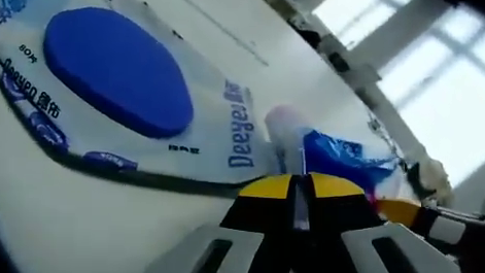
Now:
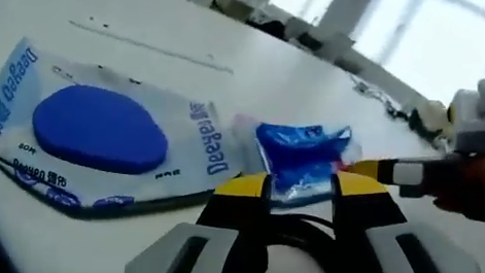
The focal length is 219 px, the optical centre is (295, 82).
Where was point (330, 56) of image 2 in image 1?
[352, 83]
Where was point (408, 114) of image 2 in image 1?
[408, 166]
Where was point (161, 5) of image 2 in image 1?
out of view
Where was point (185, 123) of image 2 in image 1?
[217, 100]
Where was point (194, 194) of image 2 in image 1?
[208, 182]
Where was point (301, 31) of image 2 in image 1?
[333, 50]
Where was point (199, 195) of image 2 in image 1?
[213, 185]
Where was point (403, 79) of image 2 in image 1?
[412, 130]
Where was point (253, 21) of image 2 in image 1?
[294, 23]
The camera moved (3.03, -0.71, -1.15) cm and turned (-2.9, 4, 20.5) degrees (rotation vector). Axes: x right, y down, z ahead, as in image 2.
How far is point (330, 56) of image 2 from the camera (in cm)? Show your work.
In image 1: (352, 83)
Lens distortion: small
Without the rotation = (352, 83) rotated by (2.9, -4, -20.5) degrees = (331, 55)
Shift in x = 331 - 330 = 1 px, too small to triangulate
Depth ≈ 208.3 cm
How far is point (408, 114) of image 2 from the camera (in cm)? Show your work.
In image 1: (408, 166)
Lens distortion: too large to triangulate
Depth ≈ 101.6 cm
